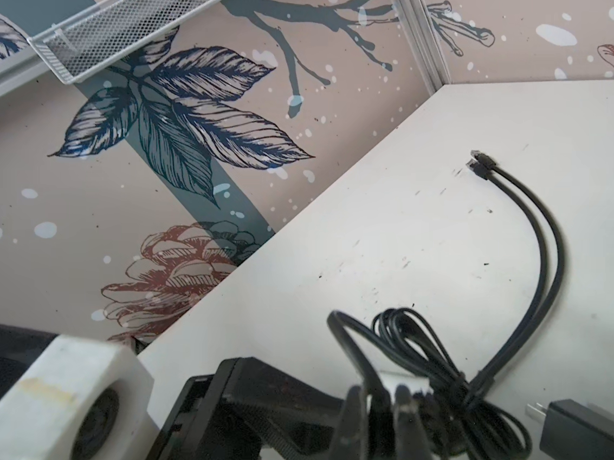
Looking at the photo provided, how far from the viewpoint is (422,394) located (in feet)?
0.379

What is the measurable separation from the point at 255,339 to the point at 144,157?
32.2 cm

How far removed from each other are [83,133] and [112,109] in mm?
49

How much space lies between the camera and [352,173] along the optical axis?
645mm

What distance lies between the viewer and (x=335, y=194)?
0.621 metres

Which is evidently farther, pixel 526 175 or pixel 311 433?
pixel 526 175

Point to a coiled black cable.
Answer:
(436, 364)

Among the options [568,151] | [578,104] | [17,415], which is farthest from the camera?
[578,104]

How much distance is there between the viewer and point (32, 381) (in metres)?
0.110

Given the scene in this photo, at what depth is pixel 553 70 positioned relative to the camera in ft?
1.662

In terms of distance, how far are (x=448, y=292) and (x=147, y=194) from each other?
0.486 metres

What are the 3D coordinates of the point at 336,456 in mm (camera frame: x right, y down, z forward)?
(6, 40, 74)

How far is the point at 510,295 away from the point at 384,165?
337 mm

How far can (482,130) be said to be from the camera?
1.624 feet

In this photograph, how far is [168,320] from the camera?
0.691 metres

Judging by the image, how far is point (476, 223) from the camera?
0.380 meters

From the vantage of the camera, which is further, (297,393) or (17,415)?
(297,393)

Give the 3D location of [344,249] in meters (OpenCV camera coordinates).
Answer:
(0.055, 0.024, 0.494)

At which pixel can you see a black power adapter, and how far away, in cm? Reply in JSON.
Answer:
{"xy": [599, 442], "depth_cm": 17.8}
